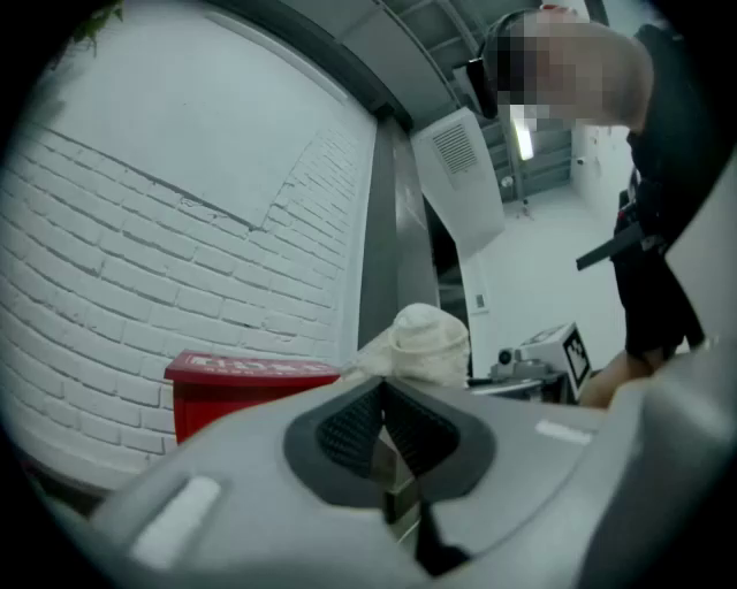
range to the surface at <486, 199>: 2.0 metres
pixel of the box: <248, 387>
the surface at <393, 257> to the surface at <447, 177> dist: 1.9 metres
